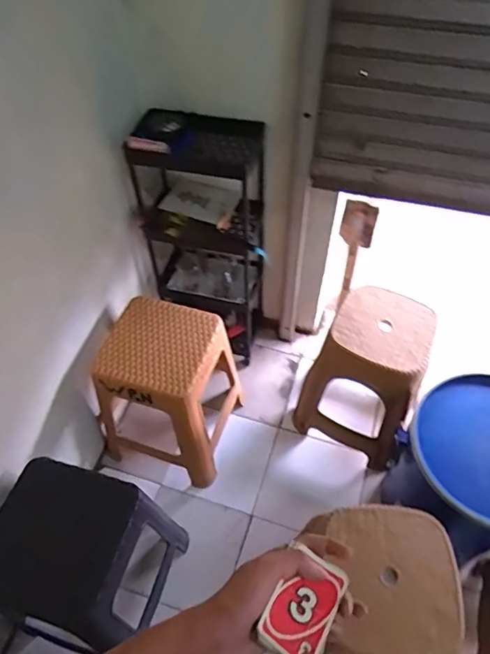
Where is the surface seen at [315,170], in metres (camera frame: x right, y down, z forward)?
(0.183, -0.404, 1.278)

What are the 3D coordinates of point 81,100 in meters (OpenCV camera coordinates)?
(-0.339, -0.469, 1.023)

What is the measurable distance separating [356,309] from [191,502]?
76.3cm

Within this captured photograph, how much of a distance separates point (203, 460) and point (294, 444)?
32.2 cm

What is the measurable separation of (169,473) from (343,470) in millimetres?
534

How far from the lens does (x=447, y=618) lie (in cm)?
90.1

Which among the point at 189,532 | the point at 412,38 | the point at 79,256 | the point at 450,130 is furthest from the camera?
the point at 189,532

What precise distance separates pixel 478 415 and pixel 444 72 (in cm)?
75.2

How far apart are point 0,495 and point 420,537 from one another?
2.949ft

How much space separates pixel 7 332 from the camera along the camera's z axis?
1.084 meters

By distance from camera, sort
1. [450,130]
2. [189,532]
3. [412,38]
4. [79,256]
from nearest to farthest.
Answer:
1. [412,38]
2. [450,130]
3. [79,256]
4. [189,532]

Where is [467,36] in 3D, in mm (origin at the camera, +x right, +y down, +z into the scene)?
(432, -563, 959)

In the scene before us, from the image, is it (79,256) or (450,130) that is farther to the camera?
(79,256)

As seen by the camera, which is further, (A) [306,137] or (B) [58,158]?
(A) [306,137]

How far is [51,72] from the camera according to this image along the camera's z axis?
901mm

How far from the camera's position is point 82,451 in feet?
4.573

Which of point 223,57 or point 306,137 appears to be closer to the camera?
point 306,137

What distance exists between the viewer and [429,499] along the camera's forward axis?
3.938ft

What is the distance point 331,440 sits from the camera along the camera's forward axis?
5.112 feet

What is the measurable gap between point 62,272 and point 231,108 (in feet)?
2.277

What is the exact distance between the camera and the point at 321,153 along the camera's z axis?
1.239m

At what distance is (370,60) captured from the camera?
103.1 centimetres

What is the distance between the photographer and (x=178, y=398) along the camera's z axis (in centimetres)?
120.5
